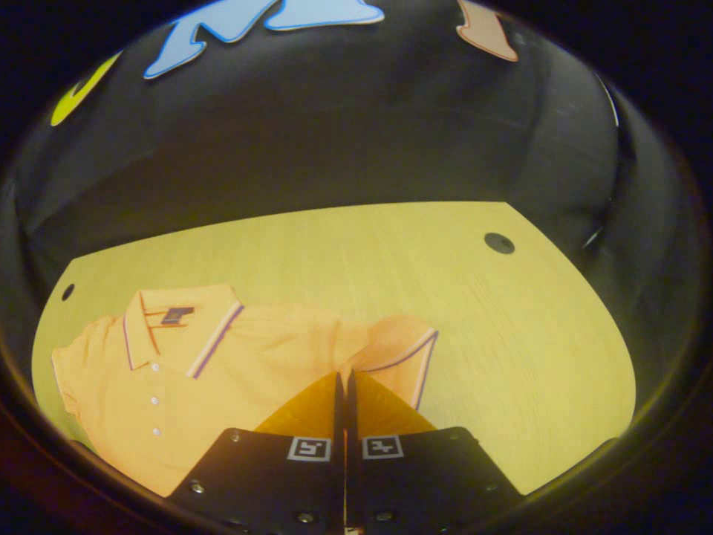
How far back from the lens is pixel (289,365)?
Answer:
approximately 19.4 centimeters
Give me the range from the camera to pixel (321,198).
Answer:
approximately 37.7 centimeters
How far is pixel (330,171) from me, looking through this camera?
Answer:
approximately 33.8 centimeters
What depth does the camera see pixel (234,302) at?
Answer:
approximately 24.3 centimeters
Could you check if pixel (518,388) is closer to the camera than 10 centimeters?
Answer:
nope
